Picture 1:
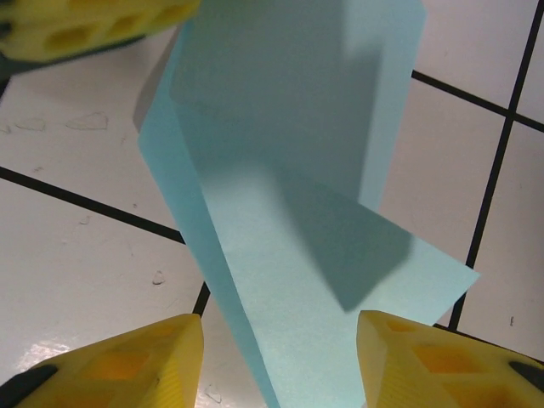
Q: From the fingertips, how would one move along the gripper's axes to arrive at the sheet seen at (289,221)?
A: Right: 0.5 centimetres, then up: 0.8 centimetres, then forward: 4.8 centimetres
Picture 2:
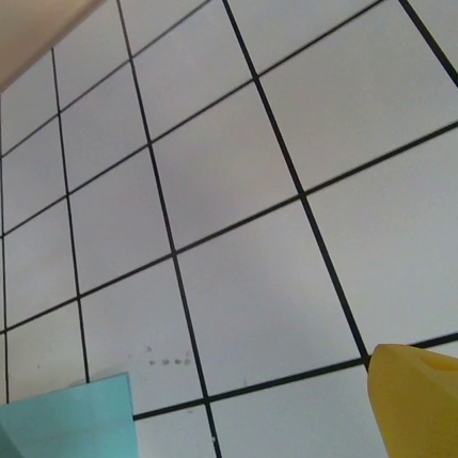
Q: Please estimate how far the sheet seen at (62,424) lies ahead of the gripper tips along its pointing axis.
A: Roughly 15.1 centimetres
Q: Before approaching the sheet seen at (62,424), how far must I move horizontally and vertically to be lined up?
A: Left: 8.6 centimetres, then down: 21.9 centimetres
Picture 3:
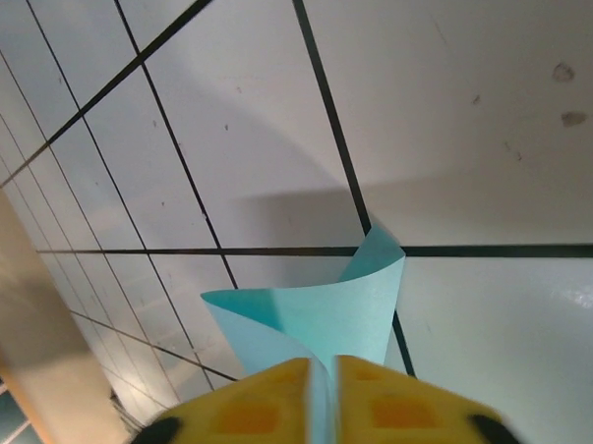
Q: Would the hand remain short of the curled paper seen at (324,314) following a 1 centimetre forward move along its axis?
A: Yep
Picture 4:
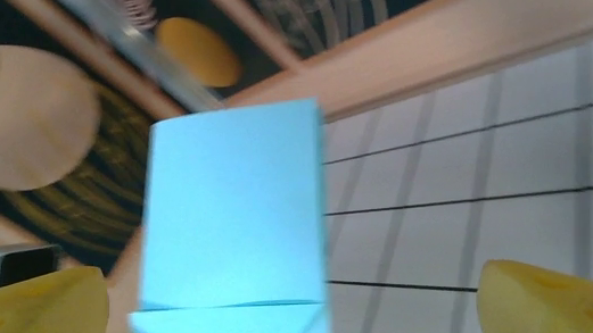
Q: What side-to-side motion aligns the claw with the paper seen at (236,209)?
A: Left: 2.4 centimetres
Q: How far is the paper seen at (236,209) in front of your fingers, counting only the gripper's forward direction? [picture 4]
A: Roughly 11.0 centimetres
